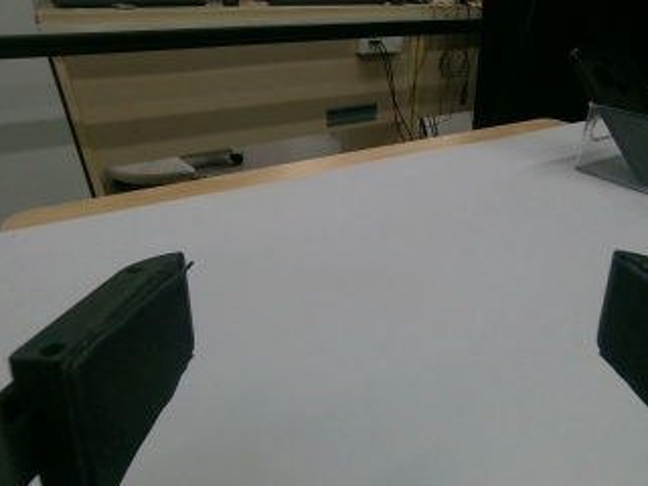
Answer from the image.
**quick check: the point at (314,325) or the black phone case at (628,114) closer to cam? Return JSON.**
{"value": "point at (314,325)"}

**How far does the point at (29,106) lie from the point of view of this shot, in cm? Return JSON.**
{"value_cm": 118}

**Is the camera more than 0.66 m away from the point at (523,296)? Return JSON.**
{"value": false}

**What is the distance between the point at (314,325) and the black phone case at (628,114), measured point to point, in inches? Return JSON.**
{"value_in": 15}

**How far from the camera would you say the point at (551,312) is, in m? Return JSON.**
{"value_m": 0.26}

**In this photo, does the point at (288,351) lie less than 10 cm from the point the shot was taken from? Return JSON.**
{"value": false}

